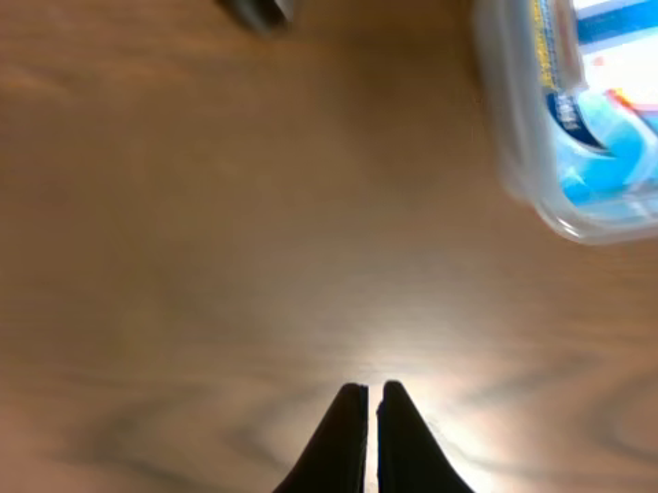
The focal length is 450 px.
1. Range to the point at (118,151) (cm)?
About 26.9 cm
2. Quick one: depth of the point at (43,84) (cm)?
About 27.2 cm
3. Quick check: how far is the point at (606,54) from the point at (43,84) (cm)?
About 30.4 cm
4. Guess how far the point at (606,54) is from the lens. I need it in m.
About 0.193 m
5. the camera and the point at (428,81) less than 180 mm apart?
Nope
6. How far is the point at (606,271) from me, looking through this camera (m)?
About 0.229 m
